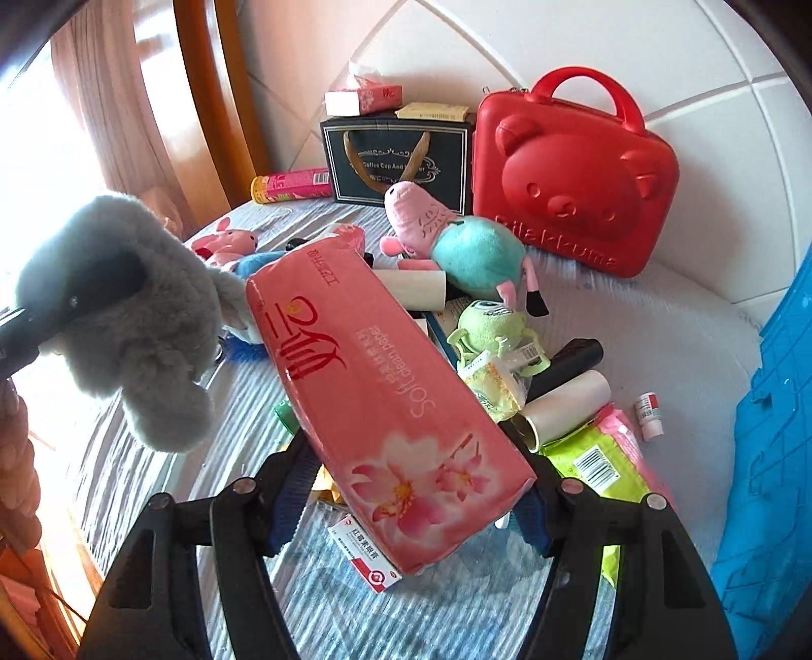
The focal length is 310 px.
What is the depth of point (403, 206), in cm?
32.6
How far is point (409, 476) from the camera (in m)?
0.078
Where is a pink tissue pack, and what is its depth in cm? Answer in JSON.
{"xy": [376, 386], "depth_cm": 8.9}
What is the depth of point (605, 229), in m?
0.342
